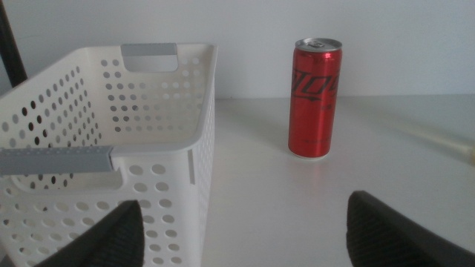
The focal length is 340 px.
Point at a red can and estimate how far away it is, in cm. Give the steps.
Location: (314, 98)
Edges: (291, 95), (335, 100)
Size in the image = sqrt((335 - 291)^2 + (100 - 95)^2) = 44 px
True size: about 5.3 cm
Depth = focal length * true size / size in the image = 340 * 5.3 / 44 = 41.0 cm
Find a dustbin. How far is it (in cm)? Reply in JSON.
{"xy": [148, 111], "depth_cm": 48.3}
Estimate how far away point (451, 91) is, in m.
0.631
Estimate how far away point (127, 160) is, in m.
0.218
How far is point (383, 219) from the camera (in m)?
0.094
